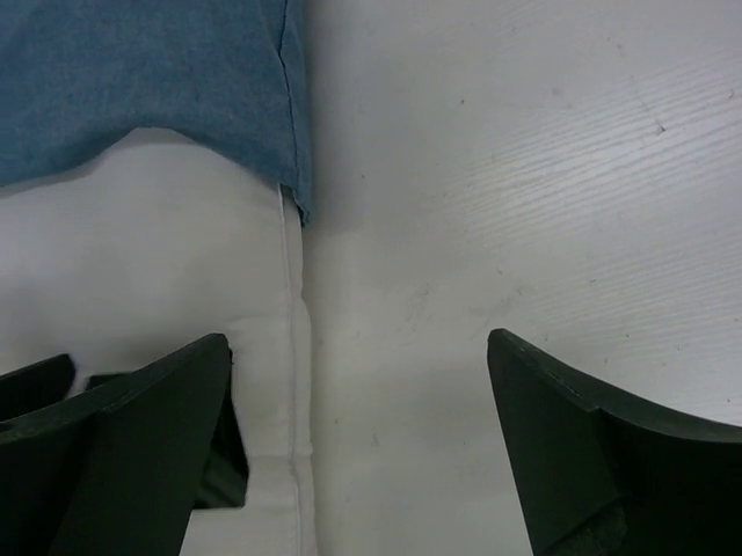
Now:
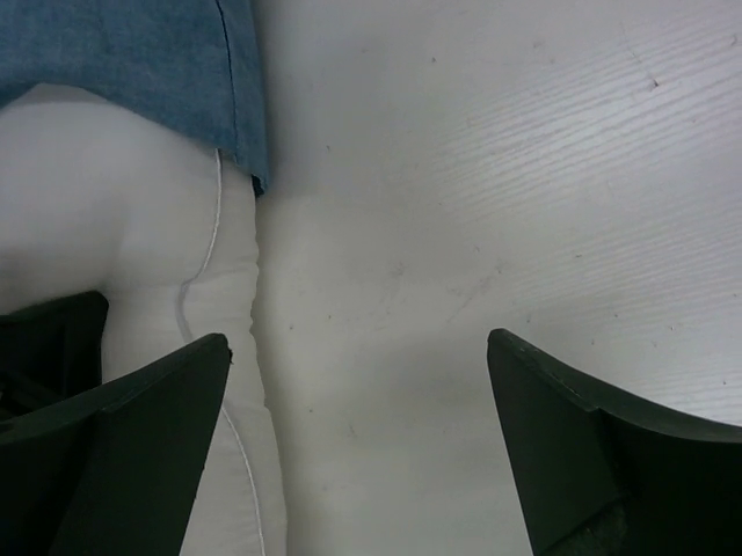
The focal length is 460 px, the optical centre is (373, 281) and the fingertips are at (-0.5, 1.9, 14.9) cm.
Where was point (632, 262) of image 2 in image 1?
[642, 287]
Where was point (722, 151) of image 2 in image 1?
[722, 189]
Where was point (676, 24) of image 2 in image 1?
[680, 79]
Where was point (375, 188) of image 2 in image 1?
[406, 214]
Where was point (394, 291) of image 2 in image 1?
[420, 309]
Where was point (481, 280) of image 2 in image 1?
[502, 301]
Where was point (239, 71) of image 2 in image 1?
[296, 115]
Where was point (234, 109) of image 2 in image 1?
[296, 149]
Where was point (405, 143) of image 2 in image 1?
[434, 174]
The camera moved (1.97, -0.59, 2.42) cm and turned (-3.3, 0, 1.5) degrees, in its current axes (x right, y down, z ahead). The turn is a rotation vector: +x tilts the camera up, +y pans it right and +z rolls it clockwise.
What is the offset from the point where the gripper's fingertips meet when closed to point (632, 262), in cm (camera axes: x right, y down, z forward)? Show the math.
In image 1: (642, 287)
Lens distortion: small
Corrected for the turn = (642, 287) rotated by (3.3, 0, -1.5) degrees = (642, 253)
Disparity in x = 642 − 632 = 10 px
Pixels from centre = 642 − 373 = 269 px
Depth = (focal length × move right − pixels from centre × move ahead) / disparity = (460 × 1.97 − 269 × 2.42) / 10 = (906.2 − 650.98) / 10 = 255.22 / 10 = 25.5 cm
Right of the camera = (x − centre x) × depth / focal length = (632 − 373) × 25.5 / 460 = 14.4 cm
Down from the camera = (y − centre y) × depth / focal length = (262 − 281) × 25.5 / 460 = -1.1 cm
Offset = (right, down, depth) − fingertips = (14.4, -1.1, 25.5) − (-0.5, 1.9, 14.9) = (14.9, -3.0, 10.6) cm
Is that point where the fingertips would close? no
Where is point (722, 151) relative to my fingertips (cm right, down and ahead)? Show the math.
In image 1: (722, 189)
Lens distortion: small
Corrected for the turn = (722, 189) rotated by (3.3, 0, -1.5) degrees = (724, 152)
Disparity in x = 724 − 722 = 2 px, too small to triangulate
Depth ≈ 23.1 cm
Right of the camera ≈ 17.8 cm
Down from the camera ≈ -6.6 cm
Offset = (right, down, depth) − fingertips = (17.8, -6.6, 23.1) − (-0.5, 1.9, 14.9) = (18.3, -8.5, 8.2) cm
Is that point where the fingertips would close? no
